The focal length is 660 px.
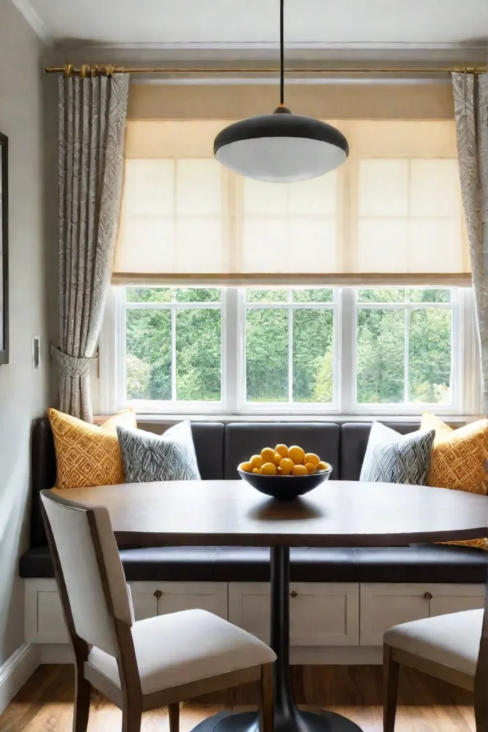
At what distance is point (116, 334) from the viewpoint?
144 inches

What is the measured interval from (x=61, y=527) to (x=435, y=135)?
2.80m

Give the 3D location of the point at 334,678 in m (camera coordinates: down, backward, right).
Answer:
(1.33, -2.83, 0.39)

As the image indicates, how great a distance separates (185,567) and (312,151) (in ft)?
5.74

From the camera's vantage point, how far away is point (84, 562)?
1.75 metres

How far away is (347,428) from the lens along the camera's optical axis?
339cm

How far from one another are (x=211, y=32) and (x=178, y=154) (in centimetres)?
61

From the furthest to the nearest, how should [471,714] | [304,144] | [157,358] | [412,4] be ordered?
1. [157,358]
2. [412,4]
3. [471,714]
4. [304,144]

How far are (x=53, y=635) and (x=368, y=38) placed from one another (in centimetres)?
323

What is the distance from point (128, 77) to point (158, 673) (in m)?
2.82

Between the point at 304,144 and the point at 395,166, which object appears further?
the point at 395,166

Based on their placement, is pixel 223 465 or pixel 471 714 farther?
pixel 223 465

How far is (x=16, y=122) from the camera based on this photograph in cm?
295

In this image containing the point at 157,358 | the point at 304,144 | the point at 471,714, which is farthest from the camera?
the point at 157,358

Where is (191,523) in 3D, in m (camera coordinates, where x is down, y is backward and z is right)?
(0.46, -1.95, -0.15)

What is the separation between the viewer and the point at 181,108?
3.48 metres

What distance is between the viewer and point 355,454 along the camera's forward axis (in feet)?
11.0

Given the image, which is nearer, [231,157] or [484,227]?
[231,157]

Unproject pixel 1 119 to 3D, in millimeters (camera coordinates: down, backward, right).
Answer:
(-1023, -2758, -1006)

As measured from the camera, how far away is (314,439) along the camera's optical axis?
336 centimetres

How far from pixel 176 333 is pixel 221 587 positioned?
1428 millimetres

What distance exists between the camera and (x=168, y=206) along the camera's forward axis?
353 centimetres

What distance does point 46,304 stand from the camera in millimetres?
3428
